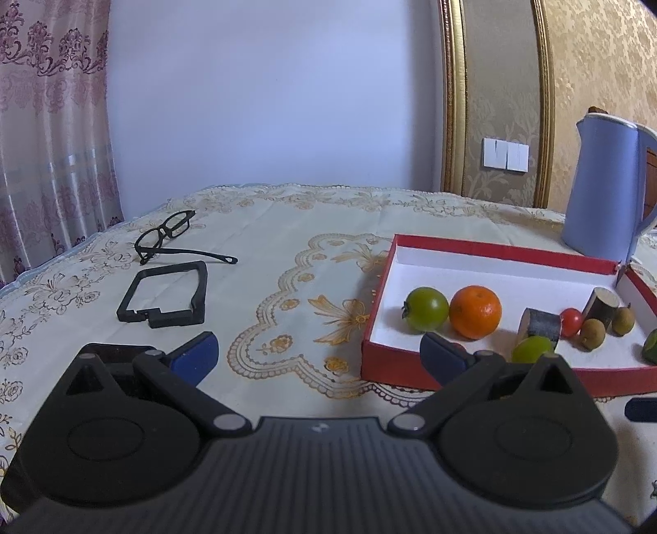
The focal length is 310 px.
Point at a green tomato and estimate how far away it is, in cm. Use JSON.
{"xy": [427, 309], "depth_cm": 21.7}
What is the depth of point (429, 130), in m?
0.879
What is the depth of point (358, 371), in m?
0.196
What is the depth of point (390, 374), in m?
0.179
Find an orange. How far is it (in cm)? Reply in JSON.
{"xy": [475, 311], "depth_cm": 20.5}
